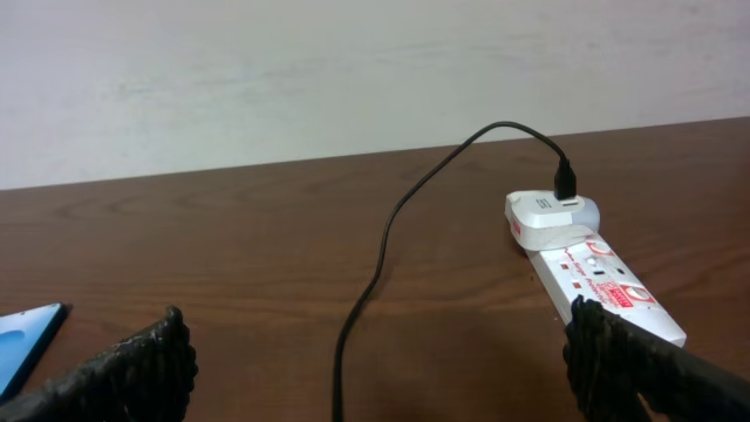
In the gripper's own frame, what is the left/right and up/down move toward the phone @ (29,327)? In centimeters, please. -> left: 31.9 cm, down: 17.5 cm
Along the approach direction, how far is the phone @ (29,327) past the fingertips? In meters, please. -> 0.199 m
